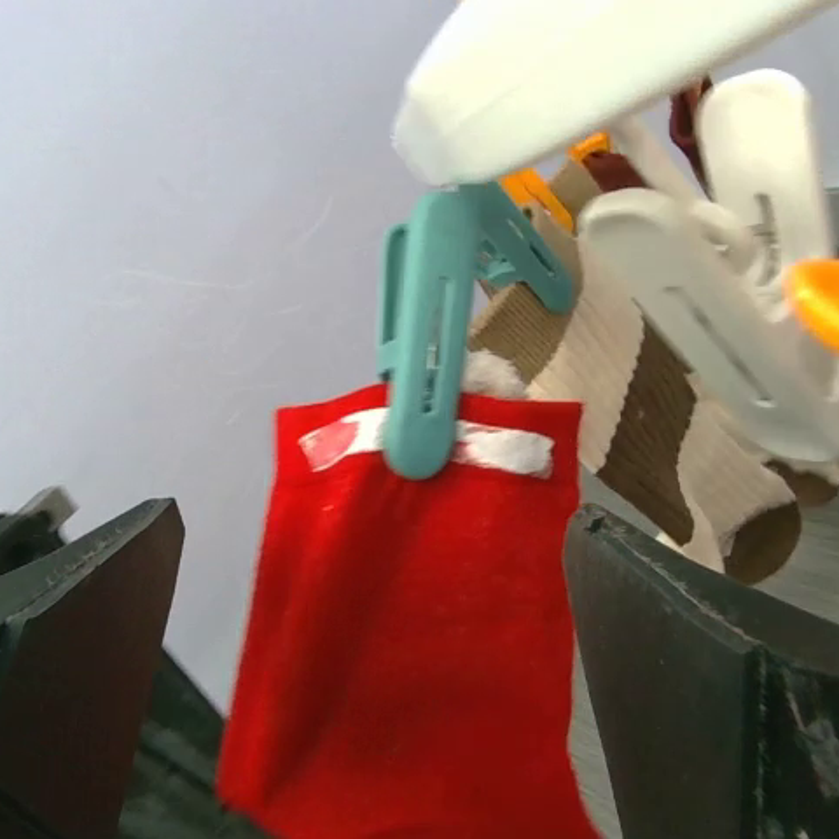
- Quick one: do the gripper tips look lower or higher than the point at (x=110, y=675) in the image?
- Higher
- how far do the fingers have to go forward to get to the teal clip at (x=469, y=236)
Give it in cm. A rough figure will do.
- Approx. 5 cm
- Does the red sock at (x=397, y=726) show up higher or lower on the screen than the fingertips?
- Lower
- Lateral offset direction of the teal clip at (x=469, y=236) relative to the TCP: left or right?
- Right
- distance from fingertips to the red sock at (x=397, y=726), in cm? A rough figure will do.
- Approx. 5 cm
